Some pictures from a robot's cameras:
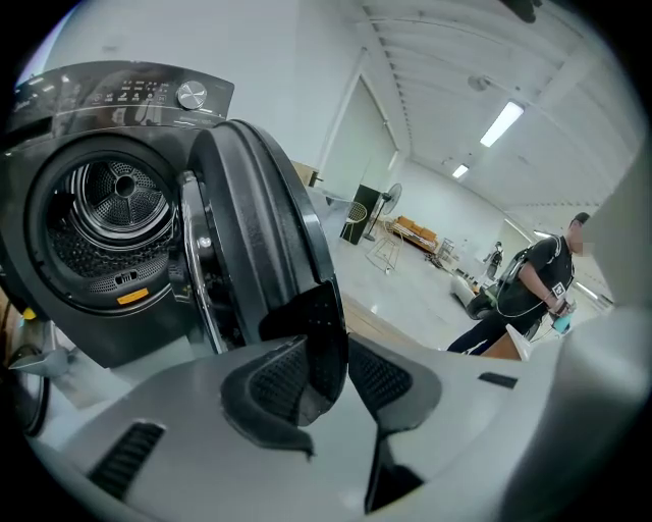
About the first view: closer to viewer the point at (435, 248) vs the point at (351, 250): The point at (351, 250).
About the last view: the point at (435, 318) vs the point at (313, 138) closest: The point at (313, 138).
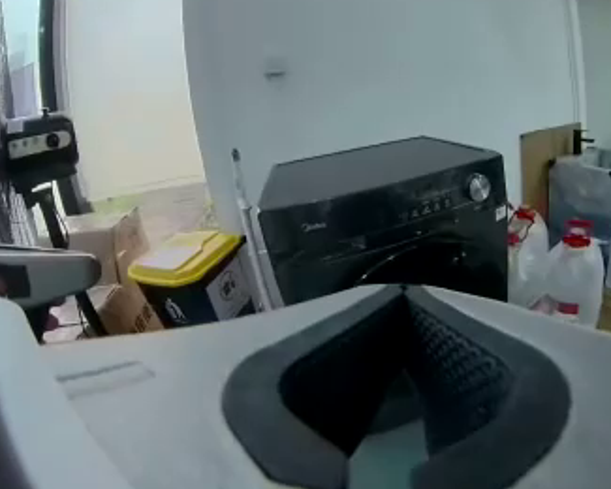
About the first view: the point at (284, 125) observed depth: 1.01 m.
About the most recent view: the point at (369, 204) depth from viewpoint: 0.57 m.
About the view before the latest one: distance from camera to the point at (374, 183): 3.71 m.
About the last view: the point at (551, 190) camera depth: 1.33 m.
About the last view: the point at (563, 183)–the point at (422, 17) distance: 1.33 m.
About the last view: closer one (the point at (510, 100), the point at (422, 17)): The point at (422, 17).
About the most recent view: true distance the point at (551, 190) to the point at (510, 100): 0.69 m.
